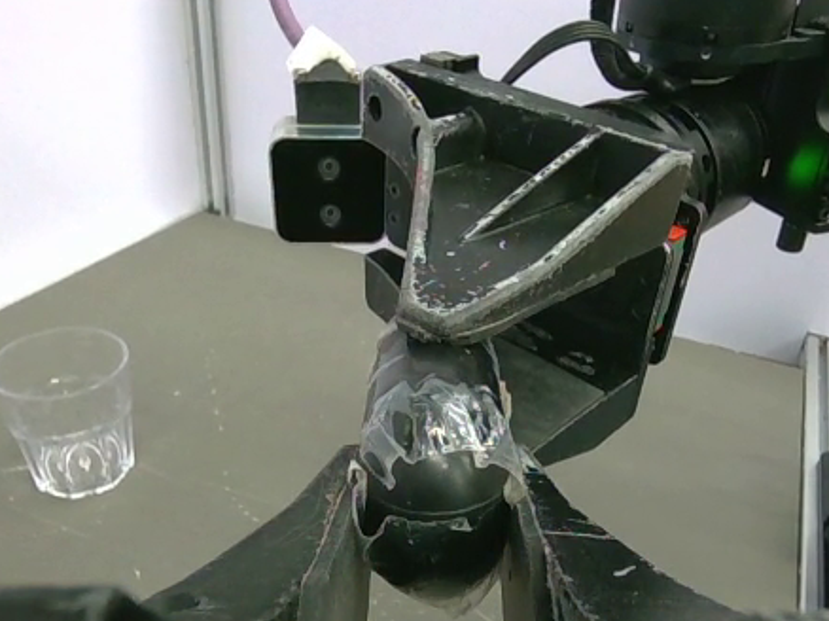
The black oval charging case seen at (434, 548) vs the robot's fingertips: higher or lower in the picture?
Lower.
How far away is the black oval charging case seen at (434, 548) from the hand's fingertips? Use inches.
About 1.7 inches.
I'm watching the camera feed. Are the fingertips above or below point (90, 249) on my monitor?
Below.
